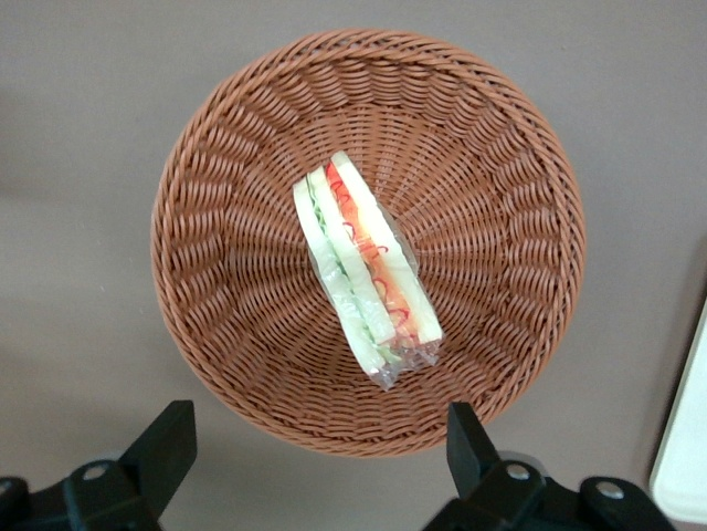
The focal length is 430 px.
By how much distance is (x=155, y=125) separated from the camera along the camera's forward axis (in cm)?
32.7

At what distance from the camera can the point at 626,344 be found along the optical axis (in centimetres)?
35.4

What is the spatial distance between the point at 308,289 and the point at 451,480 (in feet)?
0.719

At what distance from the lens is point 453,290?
13.09 inches

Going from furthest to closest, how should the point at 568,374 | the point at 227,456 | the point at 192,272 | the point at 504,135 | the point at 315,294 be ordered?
the point at 227,456, the point at 568,374, the point at 315,294, the point at 192,272, the point at 504,135

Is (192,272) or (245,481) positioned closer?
(192,272)

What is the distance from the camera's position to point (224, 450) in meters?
0.384

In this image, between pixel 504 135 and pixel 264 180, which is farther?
pixel 264 180

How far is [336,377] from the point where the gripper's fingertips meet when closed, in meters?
0.195

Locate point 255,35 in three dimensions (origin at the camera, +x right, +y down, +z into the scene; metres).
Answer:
(-0.074, -0.172, 0.312)

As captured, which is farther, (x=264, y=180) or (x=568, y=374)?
(x=568, y=374)

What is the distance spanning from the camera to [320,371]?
353 mm

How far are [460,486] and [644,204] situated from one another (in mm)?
301

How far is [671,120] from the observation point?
31.7 centimetres

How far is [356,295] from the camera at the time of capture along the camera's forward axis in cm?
23.9

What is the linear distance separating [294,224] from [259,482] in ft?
0.796

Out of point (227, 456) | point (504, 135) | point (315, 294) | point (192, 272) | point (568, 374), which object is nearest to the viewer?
point (504, 135)

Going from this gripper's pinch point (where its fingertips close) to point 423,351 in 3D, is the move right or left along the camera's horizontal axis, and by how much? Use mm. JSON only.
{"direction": "right", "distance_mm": 47}

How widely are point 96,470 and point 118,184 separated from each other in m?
0.288

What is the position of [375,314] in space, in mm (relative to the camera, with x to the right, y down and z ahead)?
(10, 23, 227)

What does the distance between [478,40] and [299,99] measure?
0.138m

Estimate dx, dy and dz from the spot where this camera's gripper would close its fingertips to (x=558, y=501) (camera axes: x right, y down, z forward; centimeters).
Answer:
(5.9, 0.1, -6.4)

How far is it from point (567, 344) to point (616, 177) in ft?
0.452

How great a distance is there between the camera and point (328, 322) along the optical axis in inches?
13.40

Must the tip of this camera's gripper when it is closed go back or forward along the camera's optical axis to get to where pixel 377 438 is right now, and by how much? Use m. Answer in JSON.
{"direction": "forward", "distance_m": 0.162}

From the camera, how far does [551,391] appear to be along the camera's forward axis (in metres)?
0.364

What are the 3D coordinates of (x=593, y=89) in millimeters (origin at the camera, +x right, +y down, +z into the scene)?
(175, -134, 313)
